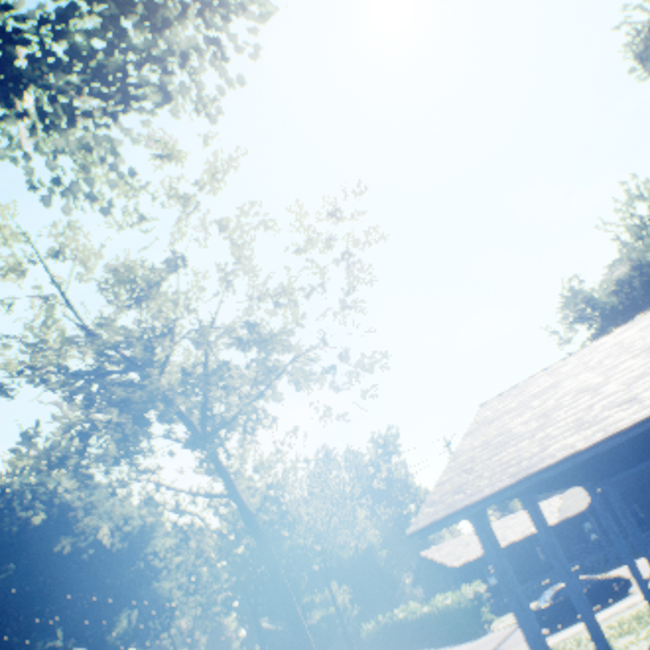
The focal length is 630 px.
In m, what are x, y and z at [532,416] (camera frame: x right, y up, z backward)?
(3.22, -1.47, -9.46)

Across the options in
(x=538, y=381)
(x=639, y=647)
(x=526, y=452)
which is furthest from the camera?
(x=639, y=647)

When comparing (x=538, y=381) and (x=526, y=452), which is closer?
(x=526, y=452)

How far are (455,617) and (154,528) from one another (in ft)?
132

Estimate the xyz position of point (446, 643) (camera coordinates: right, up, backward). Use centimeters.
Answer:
(839, -2215, -4110)

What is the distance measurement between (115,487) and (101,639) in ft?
137

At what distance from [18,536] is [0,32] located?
54.2 meters

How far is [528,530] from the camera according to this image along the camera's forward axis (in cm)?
4983

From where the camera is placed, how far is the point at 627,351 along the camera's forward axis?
31.9ft

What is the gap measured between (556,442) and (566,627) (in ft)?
72.6

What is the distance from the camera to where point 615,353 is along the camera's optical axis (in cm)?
1010

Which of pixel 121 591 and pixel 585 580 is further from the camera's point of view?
pixel 121 591

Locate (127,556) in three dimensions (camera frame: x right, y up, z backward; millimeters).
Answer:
(-21595, -25838, -68080)

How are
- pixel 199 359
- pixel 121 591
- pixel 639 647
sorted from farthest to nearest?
pixel 121 591
pixel 199 359
pixel 639 647

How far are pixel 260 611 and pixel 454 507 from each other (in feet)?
213

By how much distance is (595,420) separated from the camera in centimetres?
734

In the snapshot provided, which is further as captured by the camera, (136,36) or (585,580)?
(585,580)

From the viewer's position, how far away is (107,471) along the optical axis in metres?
24.1

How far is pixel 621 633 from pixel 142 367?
1766 centimetres

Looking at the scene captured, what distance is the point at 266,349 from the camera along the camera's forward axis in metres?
18.6

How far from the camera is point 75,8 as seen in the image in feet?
56.2

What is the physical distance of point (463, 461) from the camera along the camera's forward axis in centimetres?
941

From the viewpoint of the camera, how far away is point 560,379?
1084 centimetres
